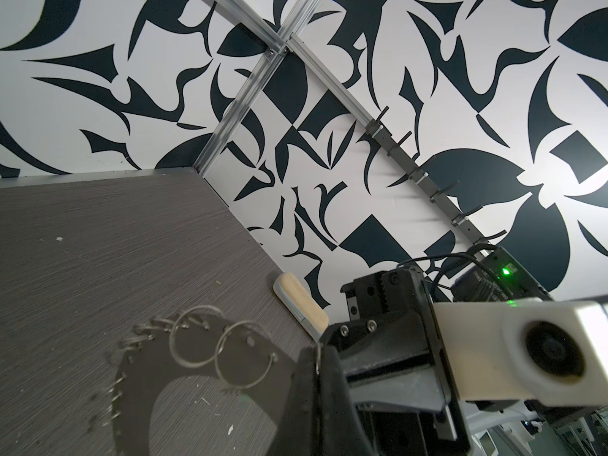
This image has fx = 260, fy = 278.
depth from camera for pixel [559, 195]
[1] 93 cm [2] 269 cm [3] 158 cm [4] 55 cm
=> 4
nearer the camera? pixel [287, 75] or pixel [526, 173]
[1] pixel [526, 173] [2] pixel [287, 75]
=> 1
Pixel [559, 195] is how far from pixel [287, 75]?
[1] 72 cm [2] 128 cm
=> 1
Find the distance between pixel [520, 21] and pixel [526, 173].
[1] 31 cm [2] 17 cm [3] 55 cm
=> 1
Which one is farther, camera-wise: pixel [542, 323] or pixel [113, 168]?
[1] pixel [542, 323] [2] pixel [113, 168]
=> 2
Where along the depth axis is pixel [520, 21], counting from the camera?
[1] 104 cm [2] 50 cm [3] 72 cm
=> 2
how about pixel [541, 313], is it farther than 5 cm from the camera
[1] No [2] Yes
=> 2
